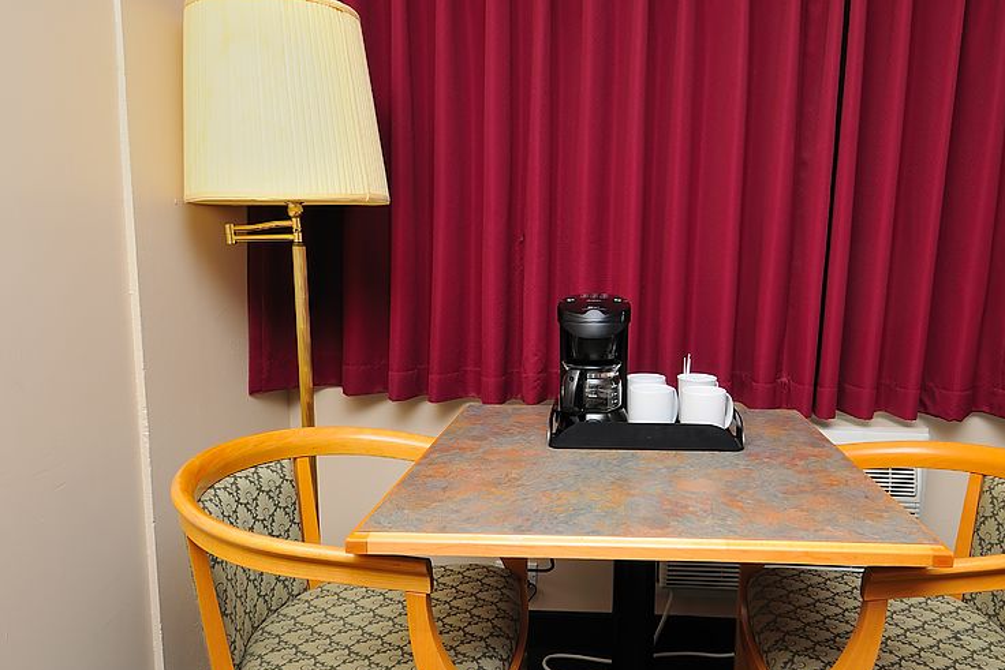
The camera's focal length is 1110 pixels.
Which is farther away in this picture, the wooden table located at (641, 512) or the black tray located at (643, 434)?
black tray
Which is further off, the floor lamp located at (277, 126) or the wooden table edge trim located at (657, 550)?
floor lamp
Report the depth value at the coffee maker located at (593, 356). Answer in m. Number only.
2.10
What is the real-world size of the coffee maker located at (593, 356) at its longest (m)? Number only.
0.24
